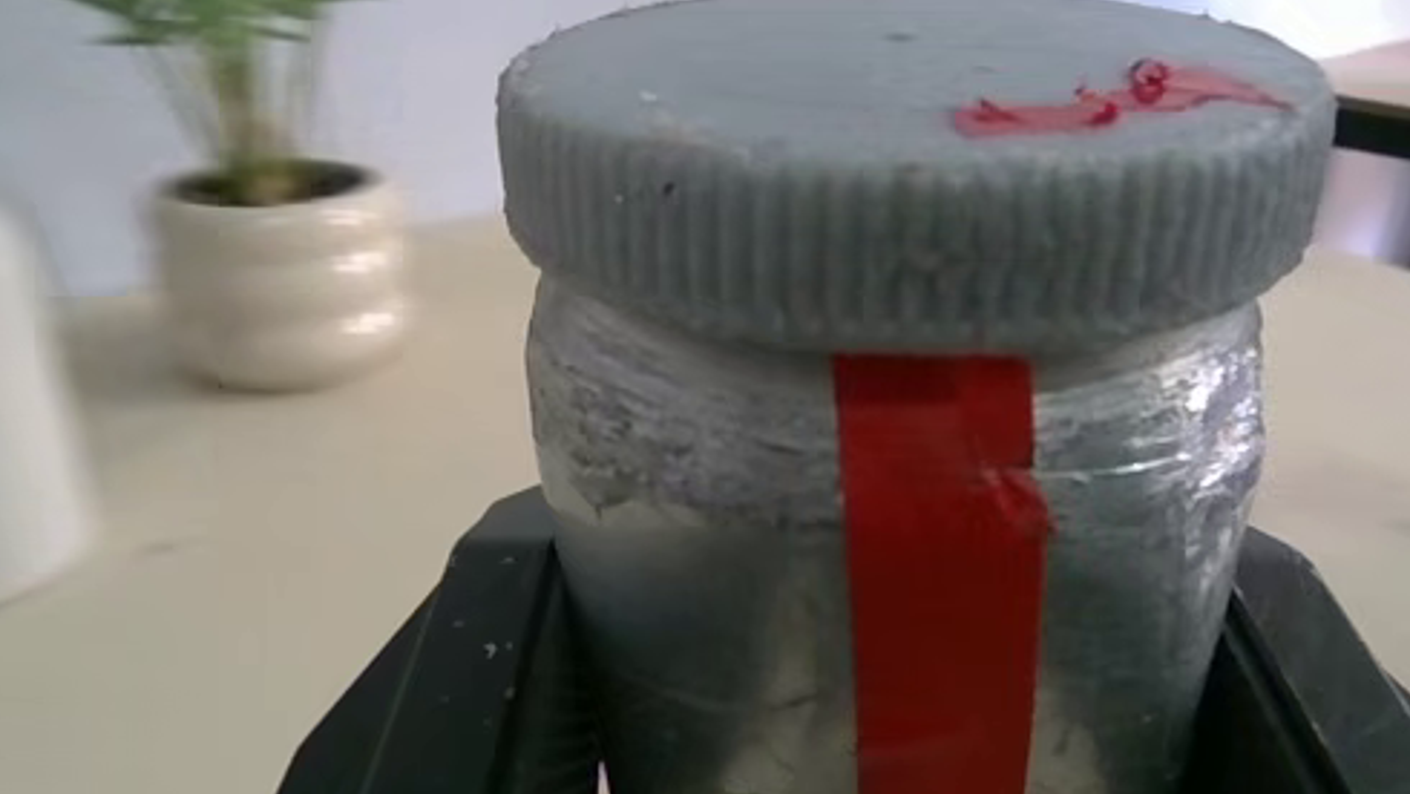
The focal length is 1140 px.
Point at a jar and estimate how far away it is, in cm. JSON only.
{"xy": [873, 697], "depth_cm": 6.3}
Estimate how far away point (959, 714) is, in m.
0.063
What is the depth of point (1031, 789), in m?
0.066
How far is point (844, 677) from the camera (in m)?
0.062
